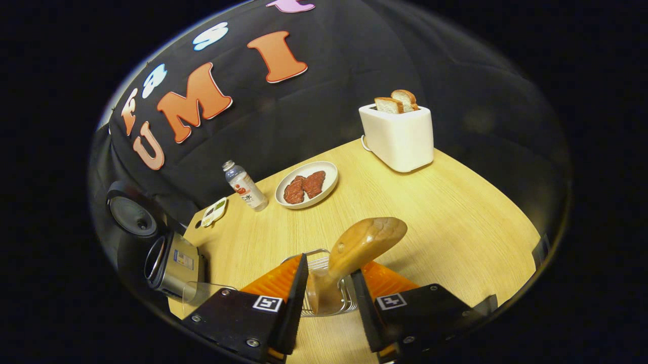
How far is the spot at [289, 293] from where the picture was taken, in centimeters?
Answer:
8.2 centimeters.
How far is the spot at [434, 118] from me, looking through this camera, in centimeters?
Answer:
53.2 centimeters.
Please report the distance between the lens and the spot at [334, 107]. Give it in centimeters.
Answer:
55.1 centimeters.
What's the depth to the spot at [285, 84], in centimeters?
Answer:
46.5 centimeters.
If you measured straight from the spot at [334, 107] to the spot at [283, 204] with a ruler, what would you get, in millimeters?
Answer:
443 millimeters.
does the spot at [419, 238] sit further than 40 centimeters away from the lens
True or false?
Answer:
False.
